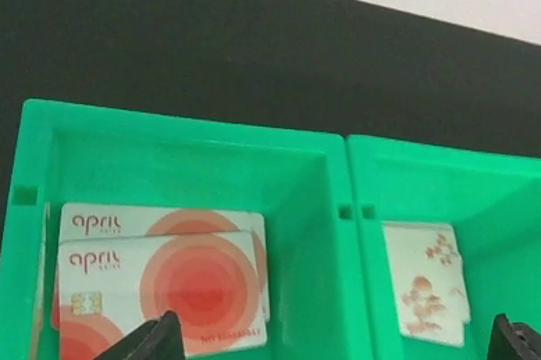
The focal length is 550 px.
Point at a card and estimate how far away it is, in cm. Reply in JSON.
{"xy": [120, 282], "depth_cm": 23.5}
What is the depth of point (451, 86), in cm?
39.4
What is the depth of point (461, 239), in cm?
32.4
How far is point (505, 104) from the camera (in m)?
0.41
